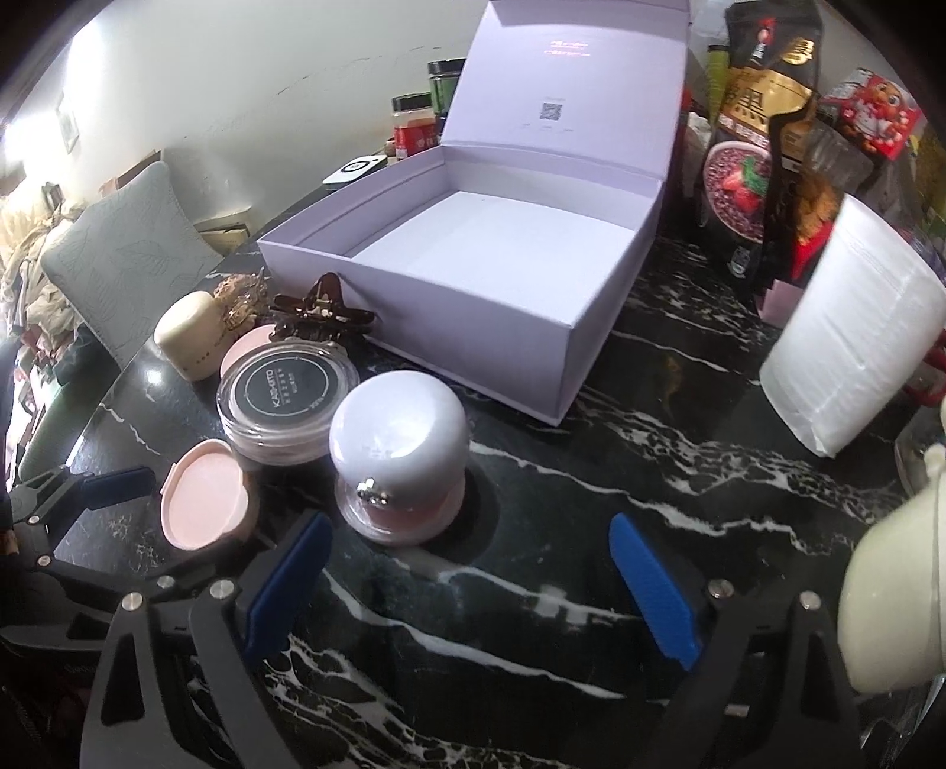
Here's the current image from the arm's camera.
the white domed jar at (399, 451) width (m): 0.047
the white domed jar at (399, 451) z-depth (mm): 111
